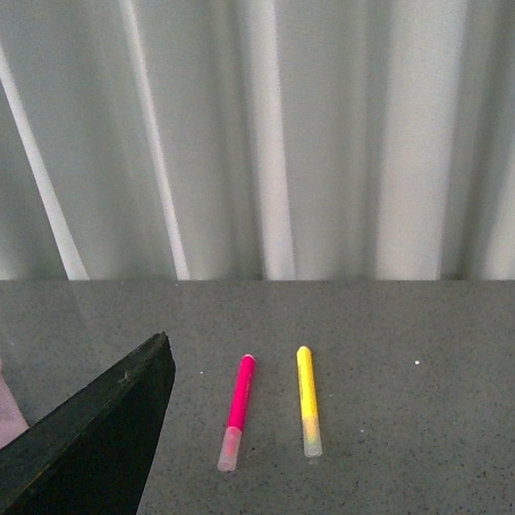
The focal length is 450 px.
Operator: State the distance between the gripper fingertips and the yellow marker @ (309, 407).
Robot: ~359 mm.
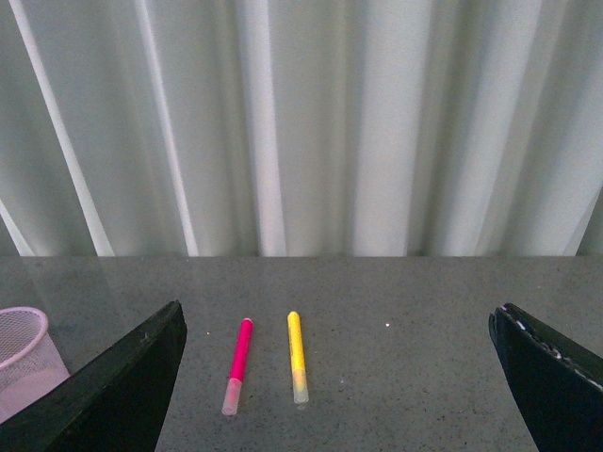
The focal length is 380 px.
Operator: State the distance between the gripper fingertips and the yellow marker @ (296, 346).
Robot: ~375 mm.
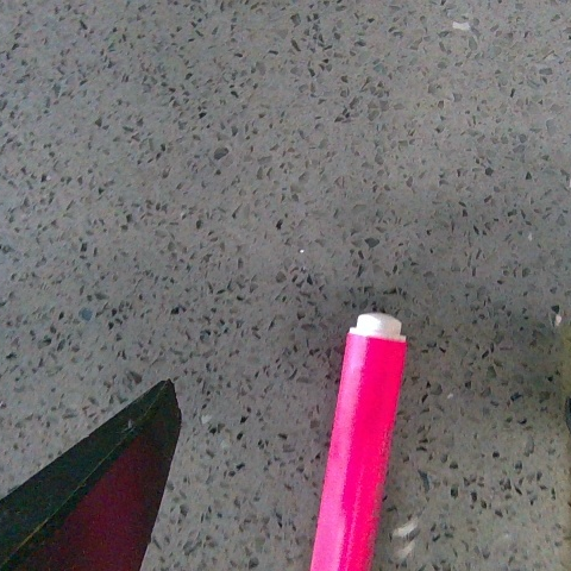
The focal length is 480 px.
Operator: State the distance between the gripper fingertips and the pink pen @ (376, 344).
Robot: ~20 mm.
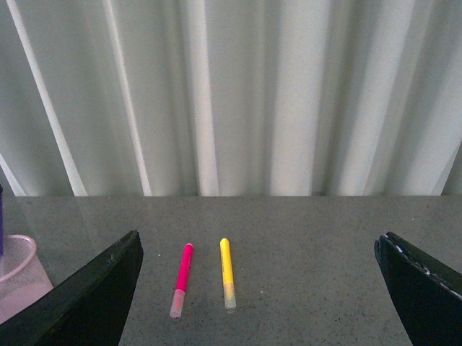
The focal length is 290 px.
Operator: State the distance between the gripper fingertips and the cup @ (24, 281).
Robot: ~372 mm.
